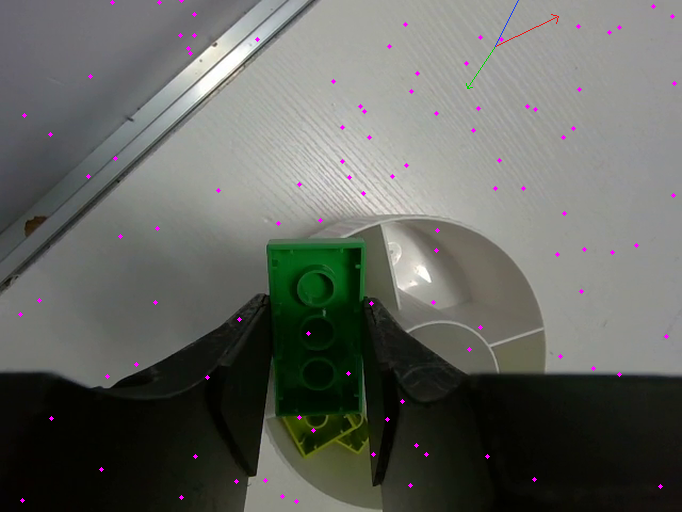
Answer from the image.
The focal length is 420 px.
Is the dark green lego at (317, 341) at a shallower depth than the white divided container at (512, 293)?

Yep

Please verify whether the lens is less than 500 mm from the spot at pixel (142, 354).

Yep

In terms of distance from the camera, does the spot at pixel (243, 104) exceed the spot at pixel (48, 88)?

Yep

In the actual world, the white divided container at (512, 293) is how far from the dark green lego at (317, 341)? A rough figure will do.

125 mm

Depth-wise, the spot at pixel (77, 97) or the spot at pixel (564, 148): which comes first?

The spot at pixel (77, 97)

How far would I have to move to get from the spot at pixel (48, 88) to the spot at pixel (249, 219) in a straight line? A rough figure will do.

123 mm

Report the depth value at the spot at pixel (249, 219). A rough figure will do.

268 mm

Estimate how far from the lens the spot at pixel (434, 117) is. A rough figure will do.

285 mm

